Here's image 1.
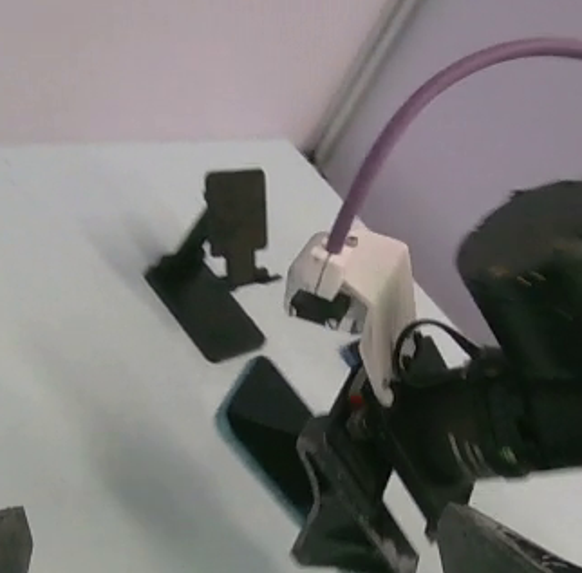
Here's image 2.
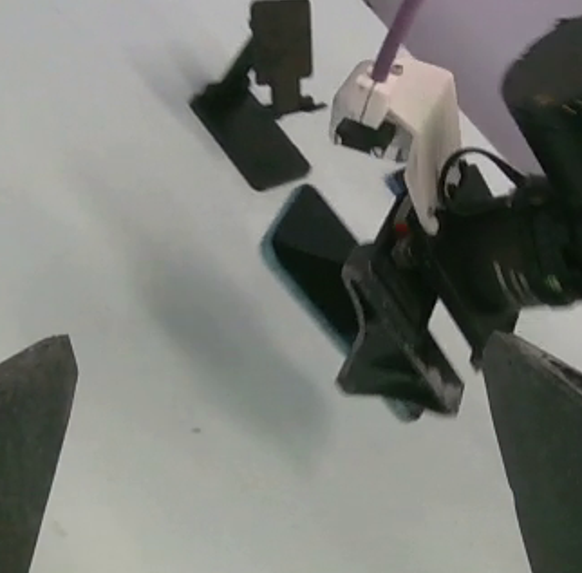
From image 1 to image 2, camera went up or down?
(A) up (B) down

B

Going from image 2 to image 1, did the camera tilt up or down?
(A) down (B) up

B

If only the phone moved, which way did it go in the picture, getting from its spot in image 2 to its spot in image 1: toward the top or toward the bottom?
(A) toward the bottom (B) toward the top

A

